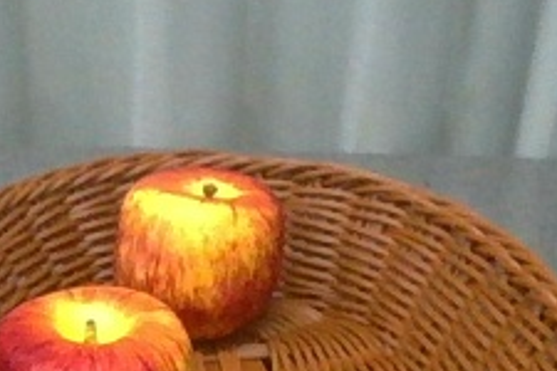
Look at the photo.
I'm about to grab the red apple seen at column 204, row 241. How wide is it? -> 6.4 cm
